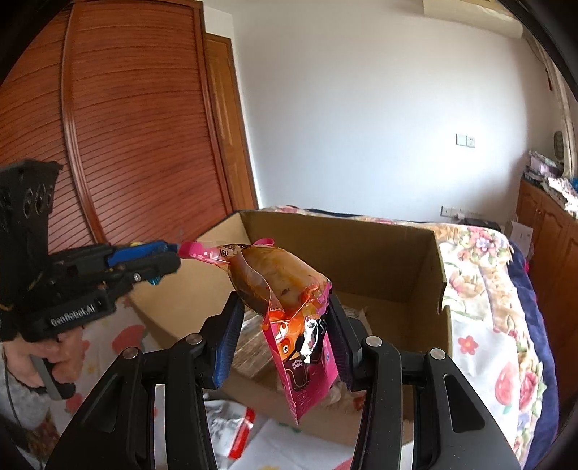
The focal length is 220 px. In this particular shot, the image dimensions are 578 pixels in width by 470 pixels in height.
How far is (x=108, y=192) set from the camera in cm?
59.9

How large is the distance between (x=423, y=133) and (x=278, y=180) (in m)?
1.397

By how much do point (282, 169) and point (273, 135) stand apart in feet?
1.087

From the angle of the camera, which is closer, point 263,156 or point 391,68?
point 391,68

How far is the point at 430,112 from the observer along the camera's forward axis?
1.184 m

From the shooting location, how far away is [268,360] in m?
0.235

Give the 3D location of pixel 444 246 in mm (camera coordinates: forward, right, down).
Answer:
(776, 694, 30)

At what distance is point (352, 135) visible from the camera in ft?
5.193

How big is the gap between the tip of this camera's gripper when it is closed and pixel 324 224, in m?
0.193

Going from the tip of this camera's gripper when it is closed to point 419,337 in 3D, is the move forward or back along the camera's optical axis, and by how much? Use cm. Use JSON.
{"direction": "forward", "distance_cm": 5.7}

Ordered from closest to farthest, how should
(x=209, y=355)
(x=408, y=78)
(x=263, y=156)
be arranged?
(x=209, y=355) < (x=408, y=78) < (x=263, y=156)

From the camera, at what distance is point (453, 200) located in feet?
4.596

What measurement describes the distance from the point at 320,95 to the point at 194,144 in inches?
46.42

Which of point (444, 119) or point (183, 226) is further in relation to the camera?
point (444, 119)

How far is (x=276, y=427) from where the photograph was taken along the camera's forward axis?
0.167 metres

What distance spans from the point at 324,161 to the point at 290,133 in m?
0.399

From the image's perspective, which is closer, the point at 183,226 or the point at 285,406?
the point at 285,406

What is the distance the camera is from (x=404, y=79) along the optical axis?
1143 mm

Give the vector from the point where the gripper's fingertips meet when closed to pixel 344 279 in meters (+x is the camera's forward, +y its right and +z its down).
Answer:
(0.199, 0.092, 0.024)

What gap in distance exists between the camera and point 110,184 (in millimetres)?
600

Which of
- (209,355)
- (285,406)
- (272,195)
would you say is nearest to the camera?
(209,355)

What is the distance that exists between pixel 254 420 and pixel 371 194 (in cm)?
185.4

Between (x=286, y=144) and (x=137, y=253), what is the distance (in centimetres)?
193.5

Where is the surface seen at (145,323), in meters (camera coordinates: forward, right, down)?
(0.202, -0.155, 0.095)

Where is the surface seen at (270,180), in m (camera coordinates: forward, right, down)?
(2.155, -0.125, -0.579)

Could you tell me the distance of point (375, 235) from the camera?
276 millimetres

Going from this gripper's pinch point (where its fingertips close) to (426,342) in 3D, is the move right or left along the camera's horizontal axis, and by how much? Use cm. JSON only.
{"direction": "right", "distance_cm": 12.9}
